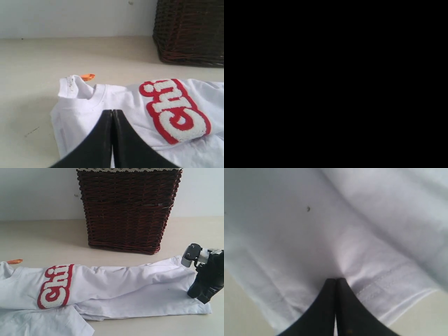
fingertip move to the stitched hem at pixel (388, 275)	right: 3.6 cm / up: 1.4 cm / back: 0.2 cm
